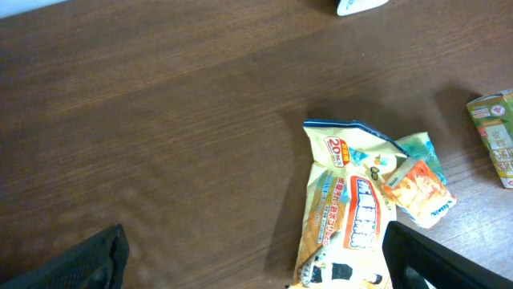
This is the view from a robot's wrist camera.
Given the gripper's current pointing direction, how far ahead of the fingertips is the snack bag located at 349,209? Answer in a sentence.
Looking down the gripper's axis, the fingertips are behind the snack bag located at 349,209 by 16.1cm.
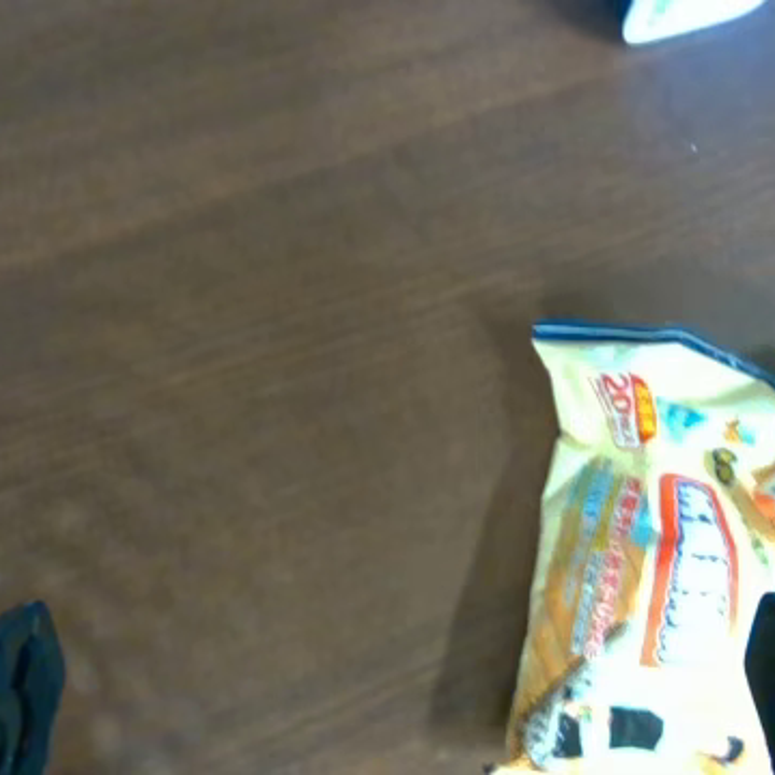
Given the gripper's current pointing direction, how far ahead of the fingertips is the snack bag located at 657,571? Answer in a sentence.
Looking down the gripper's axis, the fingertips are behind the snack bag located at 657,571 by 15.9cm.
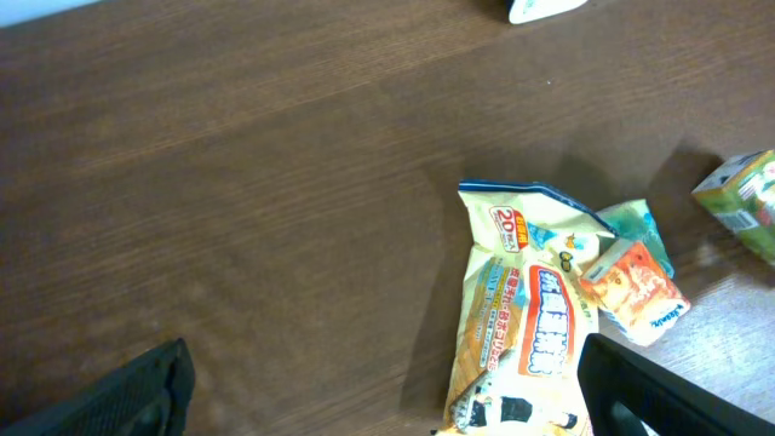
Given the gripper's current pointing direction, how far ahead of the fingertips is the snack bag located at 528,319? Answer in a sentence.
Looking down the gripper's axis, the fingertips are behind the snack bag located at 528,319 by 16.0cm.
